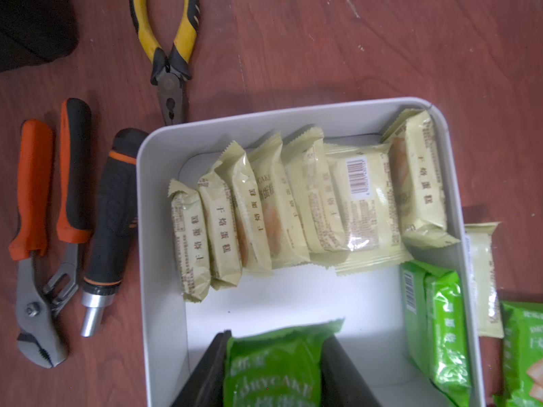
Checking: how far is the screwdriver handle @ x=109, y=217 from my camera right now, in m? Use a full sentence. In camera coordinates, the screwdriver handle @ x=109, y=217 has a depth of 0.171 metres.
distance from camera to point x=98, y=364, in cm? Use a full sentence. Point x=98, y=364 has a depth from the camera of 19.2 centimetres.
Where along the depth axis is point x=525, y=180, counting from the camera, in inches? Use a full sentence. Seen from the camera, point x=525, y=180 lies at a depth of 6.9 inches.
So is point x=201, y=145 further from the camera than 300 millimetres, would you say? nope
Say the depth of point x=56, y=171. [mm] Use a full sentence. The camera is separated from point x=56, y=171 by 208 millimetres.
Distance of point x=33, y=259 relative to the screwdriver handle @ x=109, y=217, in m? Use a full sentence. The direct distance between the screwdriver handle @ x=109, y=217 and point x=33, y=259 works out to 0.086 metres.
